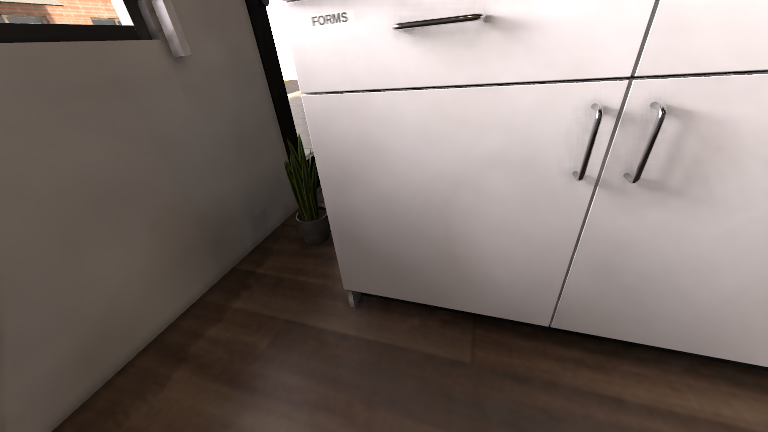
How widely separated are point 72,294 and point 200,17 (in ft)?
3.162

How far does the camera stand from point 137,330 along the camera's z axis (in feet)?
2.968

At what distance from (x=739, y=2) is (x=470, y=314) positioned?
0.833 metres

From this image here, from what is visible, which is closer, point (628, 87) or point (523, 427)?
point (628, 87)

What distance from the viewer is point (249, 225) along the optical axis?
1.316 meters

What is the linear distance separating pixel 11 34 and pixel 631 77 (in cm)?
125.4

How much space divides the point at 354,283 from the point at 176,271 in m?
0.653

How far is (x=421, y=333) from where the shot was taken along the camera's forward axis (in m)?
0.884

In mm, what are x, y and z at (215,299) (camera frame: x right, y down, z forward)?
(-645, 320, 1087)

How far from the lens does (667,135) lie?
46.3cm

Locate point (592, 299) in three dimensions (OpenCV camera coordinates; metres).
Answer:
(0.488, 0.195, 0.664)

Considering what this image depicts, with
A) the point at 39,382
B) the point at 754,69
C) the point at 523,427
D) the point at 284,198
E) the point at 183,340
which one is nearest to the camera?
the point at 754,69

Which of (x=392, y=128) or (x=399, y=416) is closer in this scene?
(x=392, y=128)

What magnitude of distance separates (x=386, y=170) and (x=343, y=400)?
59.9cm

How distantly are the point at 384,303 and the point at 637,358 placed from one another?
723 millimetres

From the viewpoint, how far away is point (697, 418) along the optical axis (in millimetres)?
639

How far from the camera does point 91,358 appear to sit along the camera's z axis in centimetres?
79.9

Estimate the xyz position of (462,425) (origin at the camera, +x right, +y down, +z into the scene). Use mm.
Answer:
(184, 492, 666)

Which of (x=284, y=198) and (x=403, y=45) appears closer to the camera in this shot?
(x=403, y=45)

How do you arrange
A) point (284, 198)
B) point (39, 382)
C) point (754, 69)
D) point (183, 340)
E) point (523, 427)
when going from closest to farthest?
point (754, 69)
point (523, 427)
point (39, 382)
point (183, 340)
point (284, 198)

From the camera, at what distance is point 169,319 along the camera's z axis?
0.999m

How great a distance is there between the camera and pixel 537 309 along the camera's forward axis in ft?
2.391

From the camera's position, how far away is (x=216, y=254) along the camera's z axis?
116.0cm
